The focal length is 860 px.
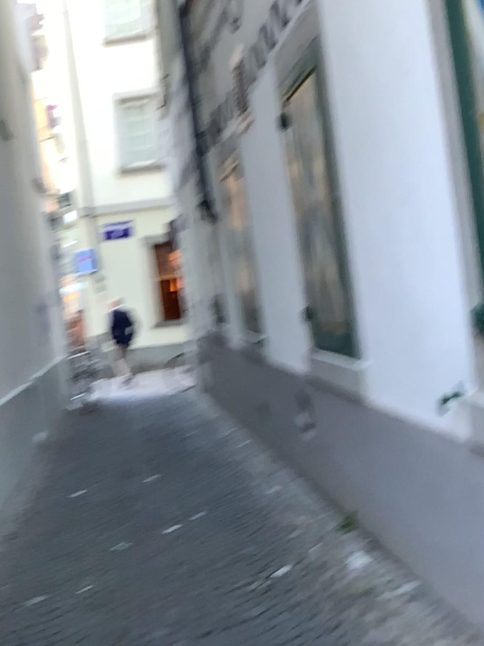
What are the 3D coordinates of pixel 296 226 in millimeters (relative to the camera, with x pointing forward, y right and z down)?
(4751, 300, -530)

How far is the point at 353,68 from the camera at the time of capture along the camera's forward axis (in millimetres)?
3426

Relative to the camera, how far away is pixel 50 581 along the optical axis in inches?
164

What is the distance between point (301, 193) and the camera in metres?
4.60

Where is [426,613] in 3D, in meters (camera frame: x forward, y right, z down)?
(3.22, 0.68, 1.08)

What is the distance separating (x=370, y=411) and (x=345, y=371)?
391mm

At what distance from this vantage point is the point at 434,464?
3090 mm

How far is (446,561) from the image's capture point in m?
3.09

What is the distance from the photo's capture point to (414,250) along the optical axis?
9.98 feet

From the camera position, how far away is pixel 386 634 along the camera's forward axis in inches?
122

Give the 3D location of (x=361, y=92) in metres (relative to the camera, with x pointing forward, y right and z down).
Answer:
(3.37, 0.46, -0.89)

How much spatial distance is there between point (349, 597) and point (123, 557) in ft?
4.77

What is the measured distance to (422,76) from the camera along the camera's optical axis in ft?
8.84

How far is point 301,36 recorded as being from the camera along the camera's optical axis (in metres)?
4.29
